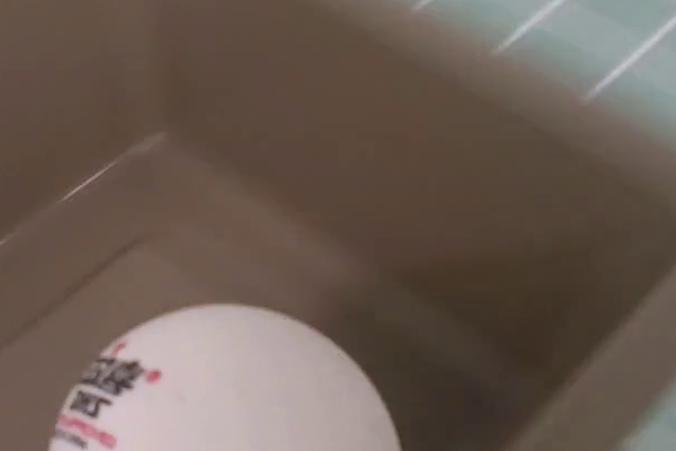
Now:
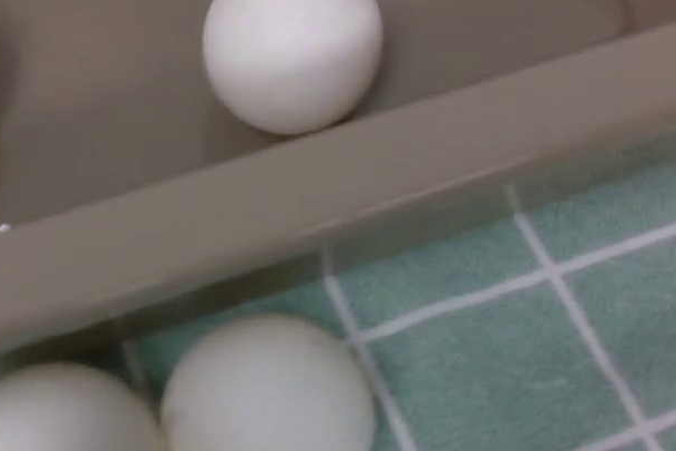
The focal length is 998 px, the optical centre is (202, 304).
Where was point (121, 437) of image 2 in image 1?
out of view
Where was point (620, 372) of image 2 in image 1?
out of view
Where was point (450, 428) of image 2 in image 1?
out of view
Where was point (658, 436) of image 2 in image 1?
out of view
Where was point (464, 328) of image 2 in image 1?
out of view
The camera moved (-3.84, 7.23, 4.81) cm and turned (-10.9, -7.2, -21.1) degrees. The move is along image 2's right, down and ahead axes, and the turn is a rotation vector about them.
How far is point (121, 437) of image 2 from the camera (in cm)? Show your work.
Same point in image 1: out of view, so can't triangulate
Depth ~ 17.2 cm
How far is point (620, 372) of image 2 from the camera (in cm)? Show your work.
Same point in image 1: out of view, so can't triangulate
Depth ~ 21.7 cm
